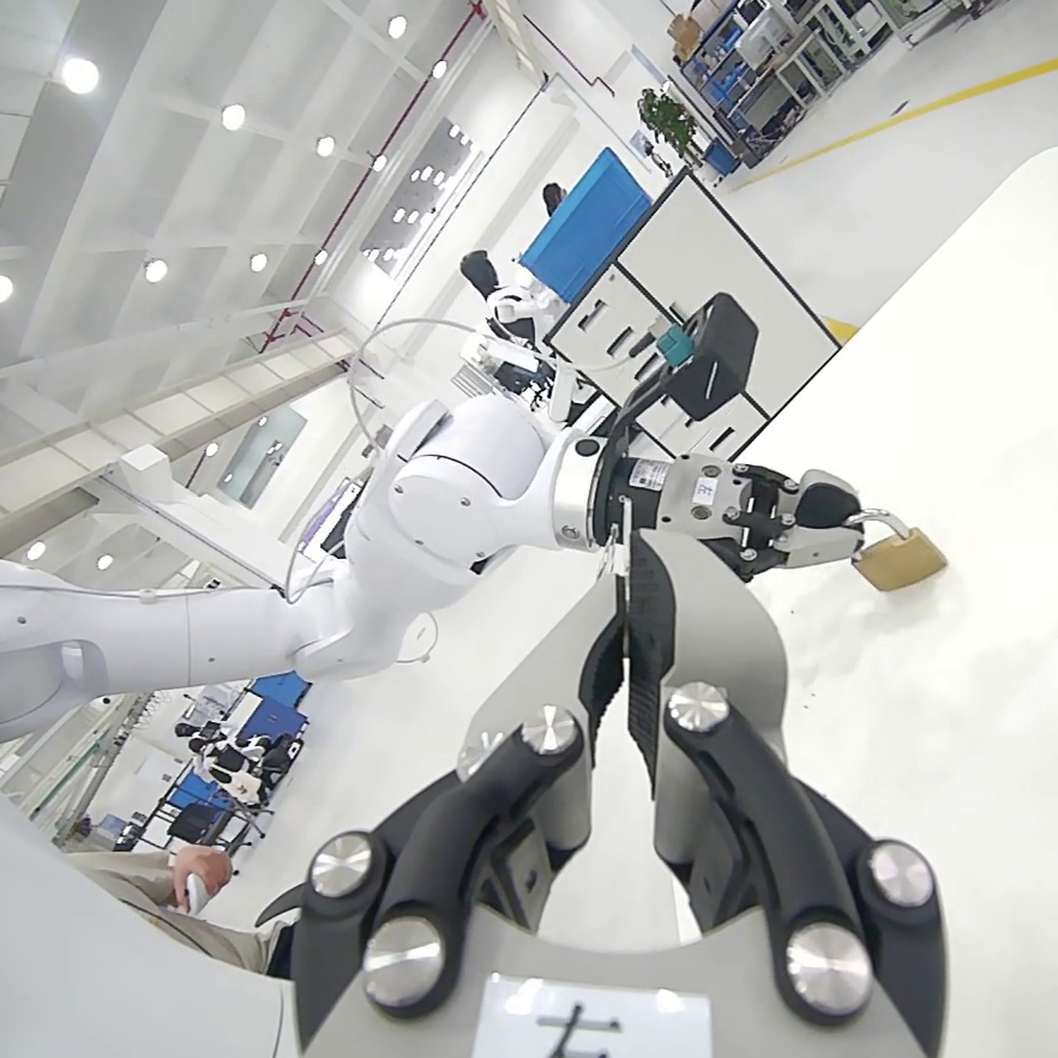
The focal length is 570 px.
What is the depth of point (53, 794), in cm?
422.2
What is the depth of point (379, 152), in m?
5.577
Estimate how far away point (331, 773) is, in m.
4.172
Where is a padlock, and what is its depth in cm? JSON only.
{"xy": [903, 559], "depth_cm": 34.9}
